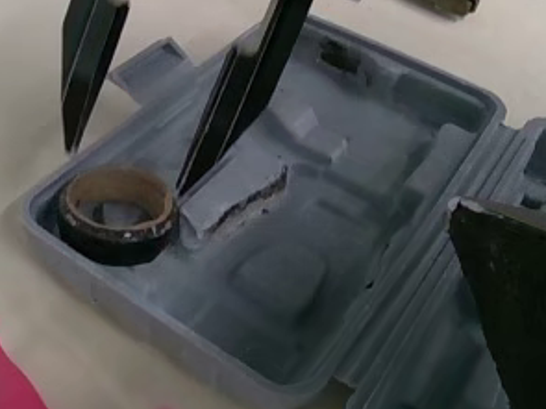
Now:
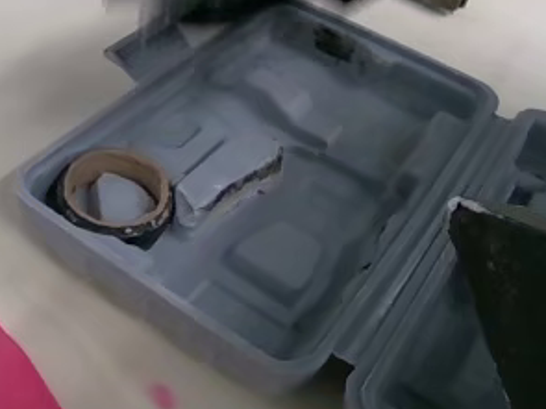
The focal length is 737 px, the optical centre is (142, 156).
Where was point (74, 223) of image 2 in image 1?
[78, 249]
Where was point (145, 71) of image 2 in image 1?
[149, 92]
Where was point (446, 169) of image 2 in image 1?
[453, 182]
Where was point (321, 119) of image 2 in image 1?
[325, 135]
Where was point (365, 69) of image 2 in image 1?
[371, 81]
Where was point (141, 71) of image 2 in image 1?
[145, 93]
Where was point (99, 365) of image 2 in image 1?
[103, 391]
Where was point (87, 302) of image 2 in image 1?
[92, 327]
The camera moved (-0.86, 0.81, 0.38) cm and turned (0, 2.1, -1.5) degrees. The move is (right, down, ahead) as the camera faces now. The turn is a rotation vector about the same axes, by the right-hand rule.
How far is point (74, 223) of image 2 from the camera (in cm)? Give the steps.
Match in image 1: (78, 249)
Lens distortion: small
With the camera's turn undone = (78, 249) rotated by (0, -2.1, 1.5) degrees = (48, 247)
Disparity in x = 48 - 74 = -26 px
Pixels from centre = 48 - 142 = -94 px
Depth = (focal length * move right - pixels from centre * move ahead) / disparity = (737 * (-0.86) - (-94) * 0.38) / (-26) = (-633.82 - (-35.72)) / (-26) = -598.1 / (-26) = 23.0 cm
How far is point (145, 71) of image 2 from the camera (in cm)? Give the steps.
Match in image 1: (149, 92)
Lens distortion: small
With the camera's turn undone = (149, 92) rotated by (0, -2.1, 1.5) degrees = (124, 92)
Disparity in x = 124 - 145 = -21 px
Pixels from centre = 124 - 142 = -18 px
Depth = (focal length * move right - pixels from centre * move ahead) / disparity = (737 * (-0.86) - (-18) * 0.38) / (-21) = (-633.82 - (-6.84)) / (-21) = -626.98 / (-21) = 29.9 cm
